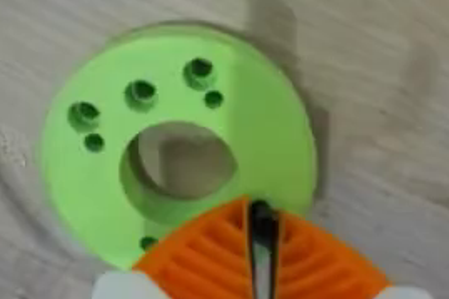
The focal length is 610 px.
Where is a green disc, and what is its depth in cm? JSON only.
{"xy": [177, 74], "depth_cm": 18.7}
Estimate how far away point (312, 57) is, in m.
0.199
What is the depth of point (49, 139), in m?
0.195
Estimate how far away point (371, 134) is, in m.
0.211
